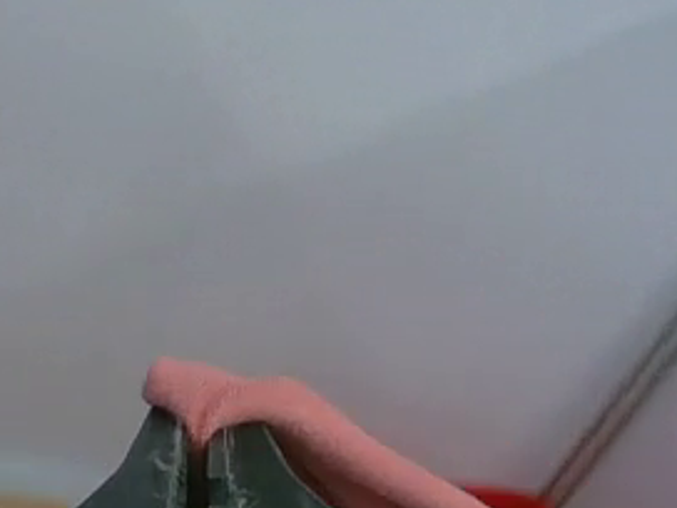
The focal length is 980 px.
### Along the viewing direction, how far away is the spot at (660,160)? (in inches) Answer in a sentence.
The camera is separated from the spot at (660,160) by 40.7 in.

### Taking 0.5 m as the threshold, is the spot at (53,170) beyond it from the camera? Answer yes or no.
Yes.

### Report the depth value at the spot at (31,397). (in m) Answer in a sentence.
The spot at (31,397) is at a depth of 0.935 m.

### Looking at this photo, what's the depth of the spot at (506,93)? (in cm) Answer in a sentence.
From where the picture was taken, the spot at (506,93) is about 93.3 cm away.

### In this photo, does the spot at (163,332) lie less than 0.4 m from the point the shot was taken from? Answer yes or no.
No.

